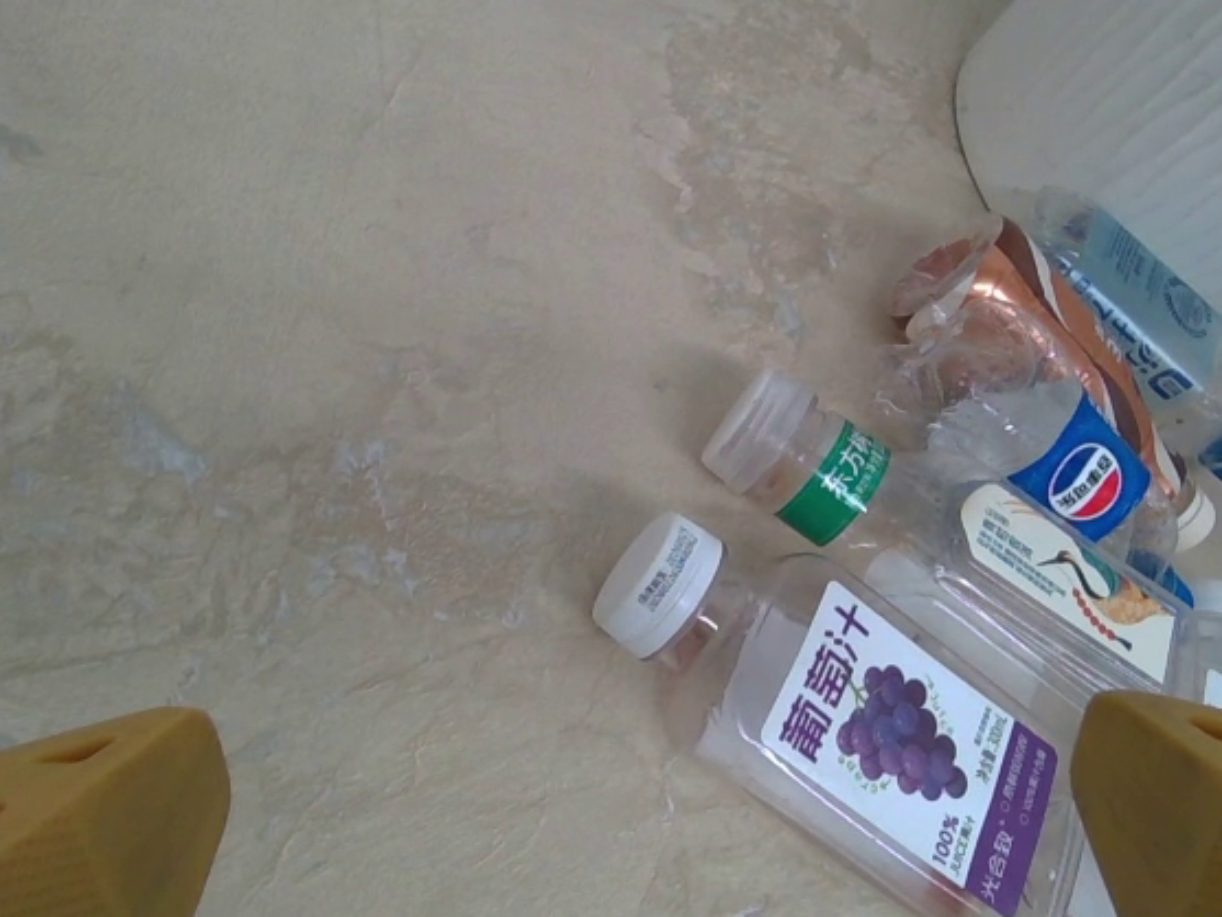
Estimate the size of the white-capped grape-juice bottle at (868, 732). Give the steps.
Physical size ≈ 15.9 cm
Edges: (621, 558), (1071, 875)
Size in pixels = sqrt((1071 - 621)^2 + (875 - 558)^2) = 550 px
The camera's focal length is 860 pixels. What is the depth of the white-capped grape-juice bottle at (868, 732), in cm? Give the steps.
Distance from the camera = focal length * physical size / size in pixels = 860 * 15.9 / 550 = 24.9 cm
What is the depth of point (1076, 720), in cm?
25.8
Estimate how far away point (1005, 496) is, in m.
0.268
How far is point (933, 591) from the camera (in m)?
0.255
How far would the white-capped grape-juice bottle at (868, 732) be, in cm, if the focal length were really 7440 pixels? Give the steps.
Distance from the camera = focal length * physical size / size in pixels = 7440 * 15.9 / 550 = 215.1 cm
